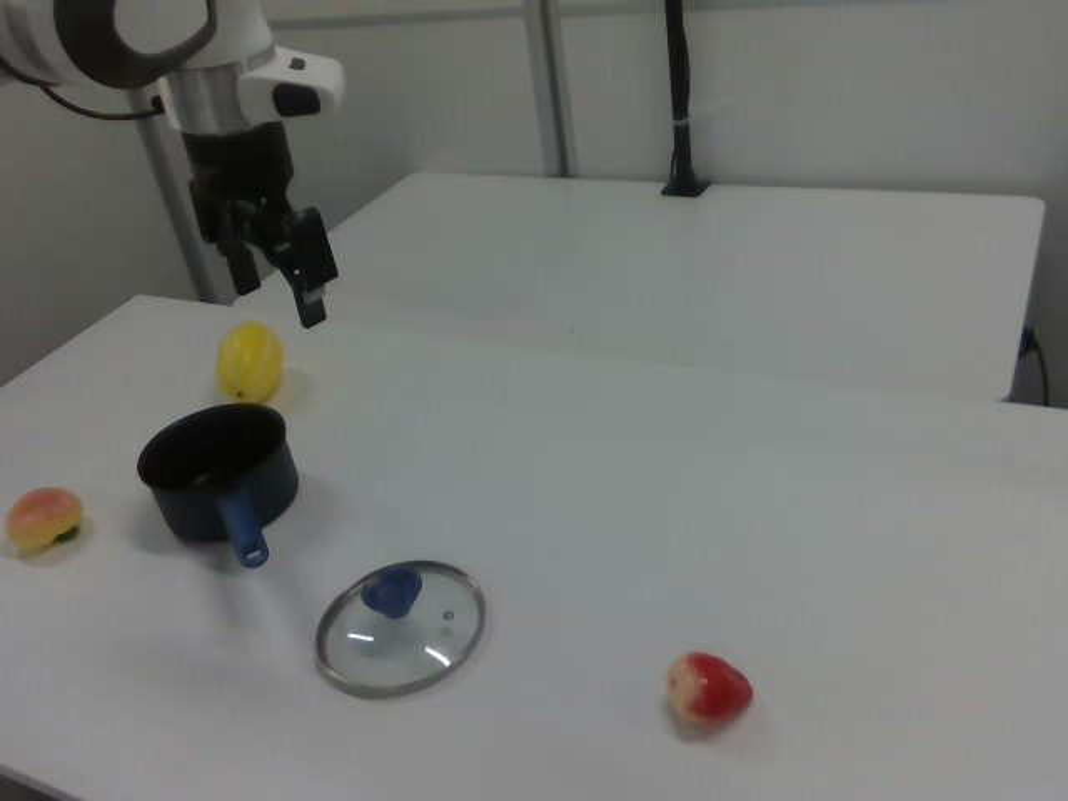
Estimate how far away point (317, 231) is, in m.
0.78
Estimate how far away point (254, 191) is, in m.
0.76
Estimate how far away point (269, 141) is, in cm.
75.4
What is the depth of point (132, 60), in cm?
62.1
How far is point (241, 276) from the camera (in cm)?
87.3
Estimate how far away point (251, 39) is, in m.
0.71
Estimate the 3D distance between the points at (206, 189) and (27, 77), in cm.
14.3
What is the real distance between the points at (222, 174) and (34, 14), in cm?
17.5
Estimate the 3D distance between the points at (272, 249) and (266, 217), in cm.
2.6
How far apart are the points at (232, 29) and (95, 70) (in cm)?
11.3
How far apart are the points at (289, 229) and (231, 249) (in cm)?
11.4
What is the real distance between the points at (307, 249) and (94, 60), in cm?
20.6
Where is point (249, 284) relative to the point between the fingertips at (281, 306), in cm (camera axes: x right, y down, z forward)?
-3.3, -2.1, 2.1
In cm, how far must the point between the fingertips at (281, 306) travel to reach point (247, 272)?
4.7
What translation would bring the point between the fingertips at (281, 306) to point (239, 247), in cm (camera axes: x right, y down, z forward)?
-3.6, -5.0, 0.1
